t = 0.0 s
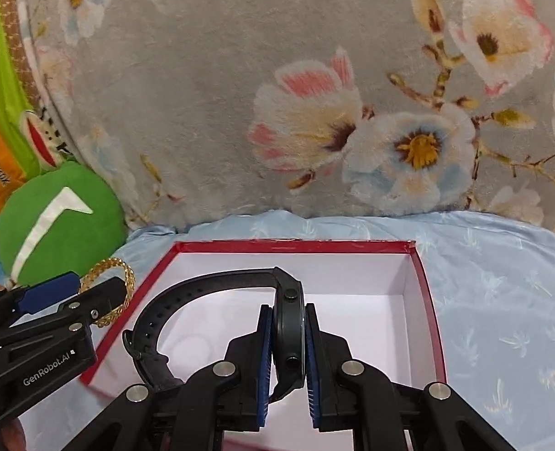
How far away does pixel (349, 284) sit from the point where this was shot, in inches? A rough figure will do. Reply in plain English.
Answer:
That's 14 in.
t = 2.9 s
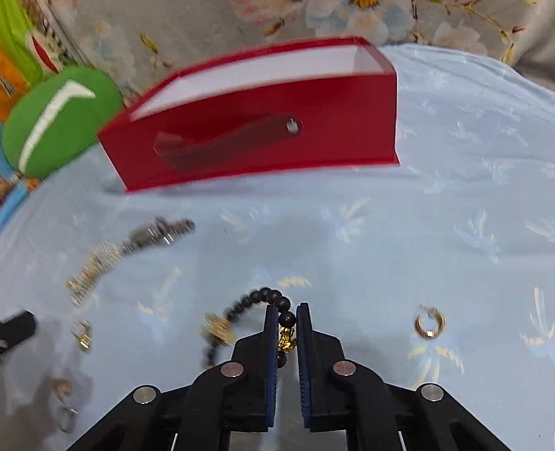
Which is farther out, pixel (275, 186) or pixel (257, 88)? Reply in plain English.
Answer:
Pixel (275, 186) is the farther one.
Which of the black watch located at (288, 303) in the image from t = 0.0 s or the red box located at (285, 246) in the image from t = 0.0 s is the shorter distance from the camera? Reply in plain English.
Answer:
Going with the black watch.
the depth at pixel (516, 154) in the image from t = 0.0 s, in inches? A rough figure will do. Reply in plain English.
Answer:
It's roughly 12 in from the lens.
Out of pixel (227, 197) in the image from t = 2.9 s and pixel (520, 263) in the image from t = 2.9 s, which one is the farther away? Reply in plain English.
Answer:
Probably pixel (227, 197) in the image from t = 2.9 s.
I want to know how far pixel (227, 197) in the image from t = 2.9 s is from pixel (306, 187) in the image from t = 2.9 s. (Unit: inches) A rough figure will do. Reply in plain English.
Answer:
Around 3 in.
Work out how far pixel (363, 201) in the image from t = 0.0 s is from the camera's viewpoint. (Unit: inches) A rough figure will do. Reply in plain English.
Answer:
Estimated at 18 in.
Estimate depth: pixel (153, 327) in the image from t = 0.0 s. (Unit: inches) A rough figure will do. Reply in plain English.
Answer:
It's roughly 5 in from the lens.
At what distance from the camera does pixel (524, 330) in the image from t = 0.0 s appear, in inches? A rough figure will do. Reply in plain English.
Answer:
The depth is 10 in.
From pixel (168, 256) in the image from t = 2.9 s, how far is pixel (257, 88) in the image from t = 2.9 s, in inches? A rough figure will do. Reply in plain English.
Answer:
Approximately 6 in.
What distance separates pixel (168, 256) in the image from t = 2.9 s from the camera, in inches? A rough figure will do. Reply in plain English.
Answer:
It's about 9 in away.
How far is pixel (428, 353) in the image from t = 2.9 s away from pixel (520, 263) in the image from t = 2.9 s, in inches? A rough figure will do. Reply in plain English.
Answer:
roughly 4 in
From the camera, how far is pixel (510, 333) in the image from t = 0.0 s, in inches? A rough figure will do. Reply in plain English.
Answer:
I'd estimate 10 in.
